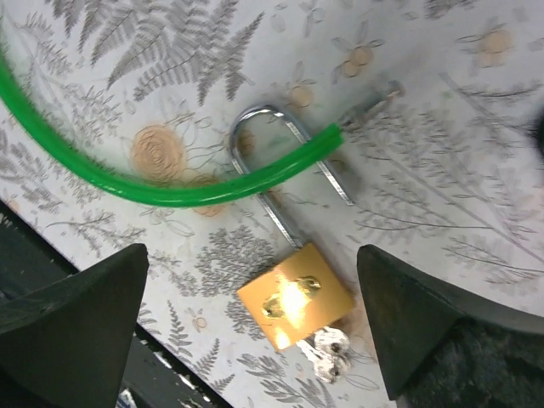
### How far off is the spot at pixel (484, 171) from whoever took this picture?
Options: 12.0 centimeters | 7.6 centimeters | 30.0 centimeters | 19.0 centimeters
19.0 centimeters

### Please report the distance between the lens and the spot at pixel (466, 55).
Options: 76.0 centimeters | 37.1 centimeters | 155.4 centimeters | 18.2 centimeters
18.2 centimeters

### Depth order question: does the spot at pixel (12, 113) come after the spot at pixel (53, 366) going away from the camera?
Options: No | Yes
Yes

